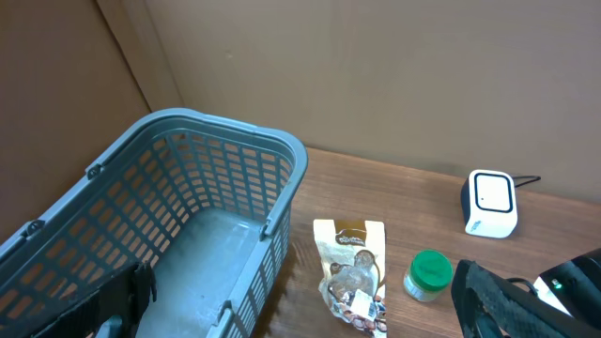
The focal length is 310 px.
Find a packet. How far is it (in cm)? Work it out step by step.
Location: (349, 239)
Opposite edges: (322, 279), (384, 278)
Apparent size = √((384 − 322)² + (279 − 278)²) = 62 px
Actual size ≈ 12.3 cm
Distance = focal length × actual size / apparent size = 310 × 12.3 / 62 = 61.5 cm
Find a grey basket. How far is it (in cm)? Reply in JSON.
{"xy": [178, 201], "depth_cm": 61.9}
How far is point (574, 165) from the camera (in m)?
0.662
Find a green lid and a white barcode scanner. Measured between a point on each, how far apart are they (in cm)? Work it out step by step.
Green lid: at (430, 271), depth ≈ 51.7 cm
White barcode scanner: at (489, 206), depth ≈ 62.0 cm
Gap across the image ≈ 19.3 cm
Depth gap = 62.0 − 51.7 = 10.3 cm
Distance = √(gap across the image² + depth gap²) = √(19.3² + 10.3²) = 21.9 cm
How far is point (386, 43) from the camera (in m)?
0.592
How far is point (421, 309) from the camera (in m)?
0.556
